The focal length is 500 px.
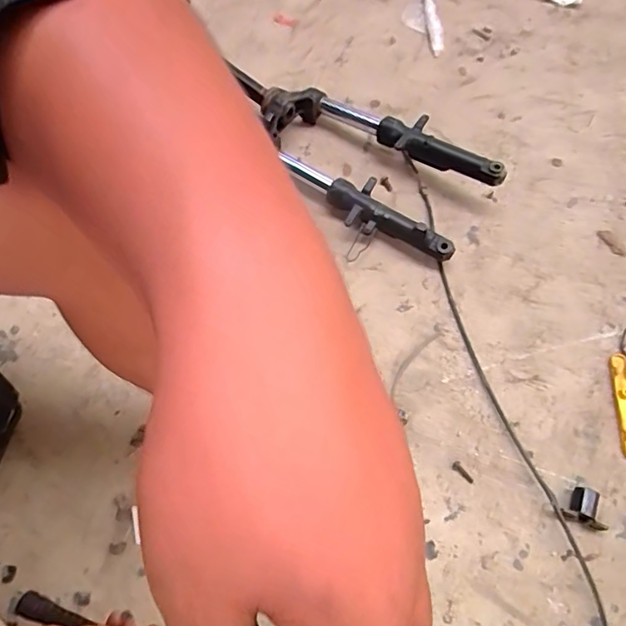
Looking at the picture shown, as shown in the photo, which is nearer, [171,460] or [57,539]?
[171,460]

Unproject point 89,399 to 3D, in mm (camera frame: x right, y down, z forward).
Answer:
(-318, 127, 708)

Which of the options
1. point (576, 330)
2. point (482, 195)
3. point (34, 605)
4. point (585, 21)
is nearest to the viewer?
point (34, 605)

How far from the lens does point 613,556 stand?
24.06 inches

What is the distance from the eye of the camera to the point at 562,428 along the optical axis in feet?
2.260

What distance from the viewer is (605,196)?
865mm

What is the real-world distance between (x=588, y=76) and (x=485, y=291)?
521 millimetres

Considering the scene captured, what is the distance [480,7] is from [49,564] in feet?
3.887

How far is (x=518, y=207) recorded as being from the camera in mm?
868

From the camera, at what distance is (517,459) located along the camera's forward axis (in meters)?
0.668

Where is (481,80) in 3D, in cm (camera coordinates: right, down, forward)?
(31.6, -42.7, 97.8)

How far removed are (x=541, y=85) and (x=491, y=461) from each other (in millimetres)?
716

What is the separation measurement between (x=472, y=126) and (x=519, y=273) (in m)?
0.297

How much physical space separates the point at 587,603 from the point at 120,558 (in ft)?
1.946

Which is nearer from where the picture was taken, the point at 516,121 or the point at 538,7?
the point at 516,121

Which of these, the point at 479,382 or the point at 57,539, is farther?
the point at 479,382

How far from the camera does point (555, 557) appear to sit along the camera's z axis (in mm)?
610

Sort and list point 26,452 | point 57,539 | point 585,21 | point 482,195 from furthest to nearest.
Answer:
point 585,21
point 482,195
point 26,452
point 57,539

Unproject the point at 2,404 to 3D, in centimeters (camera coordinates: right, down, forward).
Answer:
(-39.1, 11.8, 62.6)

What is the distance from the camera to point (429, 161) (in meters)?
0.834

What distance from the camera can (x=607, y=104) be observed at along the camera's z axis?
0.959 meters

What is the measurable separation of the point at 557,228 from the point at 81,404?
31.49 inches

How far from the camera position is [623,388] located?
0.711m
